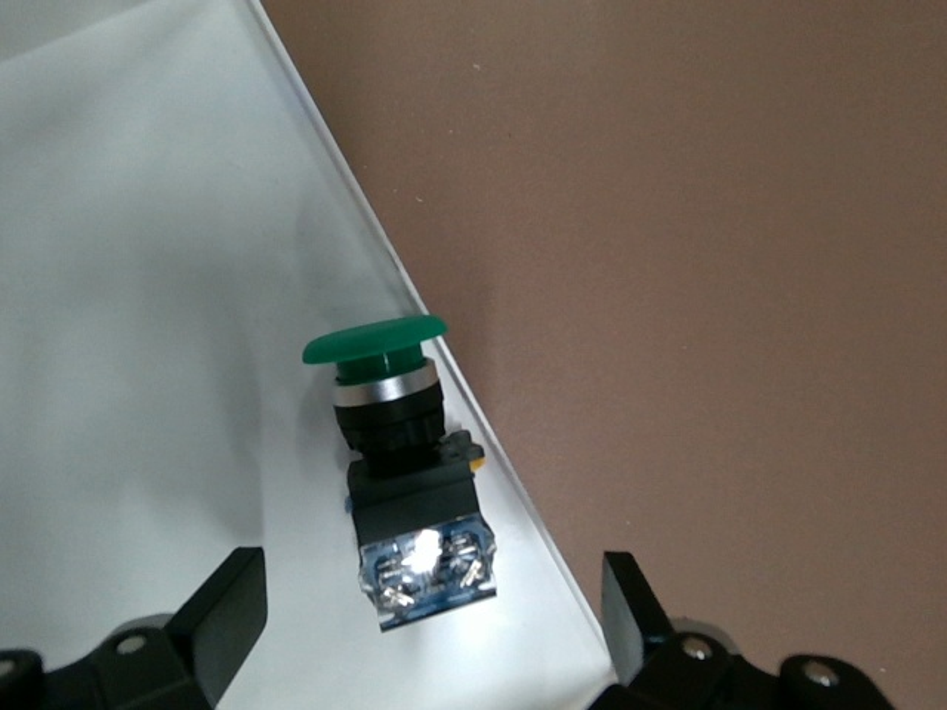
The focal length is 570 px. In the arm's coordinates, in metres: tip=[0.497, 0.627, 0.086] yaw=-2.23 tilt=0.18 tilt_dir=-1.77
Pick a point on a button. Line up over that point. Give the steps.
Button: at (394, 444)
Going straight down, the gripper lands at: (439, 565)
Offset right in the image: about -0.012 m
Offset up in the image: about 0.037 m
Image right, in the arm's axes = (cos(yaw), sin(yaw)) = (cos(-2.23), sin(-2.23)) = (-0.612, -0.790)
Image up, in the arm's axes = (-sin(yaw), cos(yaw)) = (0.790, -0.612)
Move = offset right * image right + offset up * image up = -0.012 * (-0.612, -0.790) + 0.037 * (0.790, -0.612) = (0.037, -0.013) m
New position = tip + move = (0.497, 0.627) + (0.037, -0.013) = (0.534, 0.614) m
Length of the move = sqrt(0.037^2 + (-0.013)^2) = 0.039 m
Already lined up (within 0.02 m)? 0.039 >= 0.02, so no
